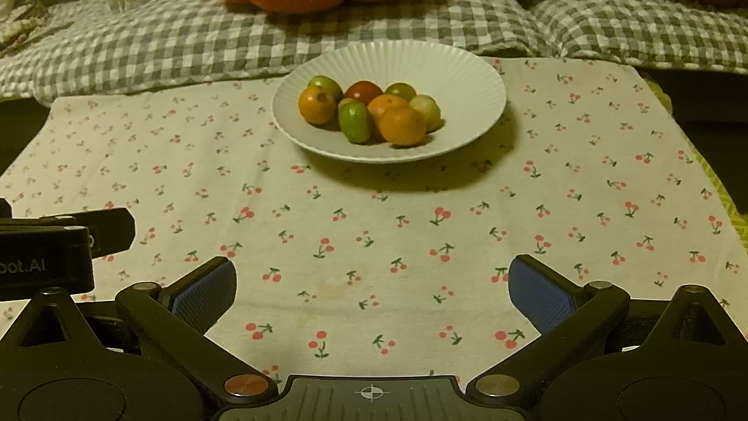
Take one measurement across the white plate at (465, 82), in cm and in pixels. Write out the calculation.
True span ≈ 21.0 cm
Opposite edges: (272, 102), (506, 102)
Span in the image = 506 - 272 = 234 px
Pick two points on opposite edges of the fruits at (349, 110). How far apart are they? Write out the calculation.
True span ≈ 12.5 cm
Opposite edges: (298, 106), (440, 118)
Span in the image = sqrt((440 - 298)^2 + (118 - 106)^2) = 143 px
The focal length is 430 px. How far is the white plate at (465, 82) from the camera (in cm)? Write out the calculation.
Distance from the camera = focal length * true span / span in the image = 430 * 21.0 / 234 = 38.6 cm
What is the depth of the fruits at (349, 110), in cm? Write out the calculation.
Distance from the camera = focal length * true span / span in the image = 430 * 12.5 / 143 = 37.6 cm
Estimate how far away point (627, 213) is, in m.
0.291
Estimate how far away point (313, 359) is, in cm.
23.0
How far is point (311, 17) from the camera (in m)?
0.520
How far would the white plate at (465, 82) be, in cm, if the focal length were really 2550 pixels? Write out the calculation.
Distance from the camera = focal length * true span / span in the image = 2550 * 21.0 / 234 = 228.8 cm
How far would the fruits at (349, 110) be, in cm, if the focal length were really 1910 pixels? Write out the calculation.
Distance from the camera = focal length * true span / span in the image = 1910 * 12.5 / 143 = 167.0 cm
